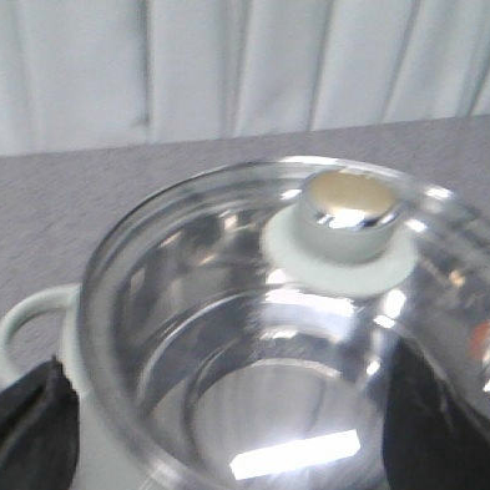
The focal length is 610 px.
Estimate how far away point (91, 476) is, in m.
0.27
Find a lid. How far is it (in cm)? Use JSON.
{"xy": [379, 249], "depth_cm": 27.0}
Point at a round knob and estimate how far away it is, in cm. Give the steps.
Location: (347, 215)
Edges: (299, 206), (392, 228)
Size in pixels = sqrt((392 - 299)^2 + (228 - 206)^2) = 96 px
Actual size: about 4.1 cm
Distance = focal length * actual size / size in pixels = 610 * 4.1 / 96 = 26.1 cm
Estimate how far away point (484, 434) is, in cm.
8.6
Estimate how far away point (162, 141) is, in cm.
66.9
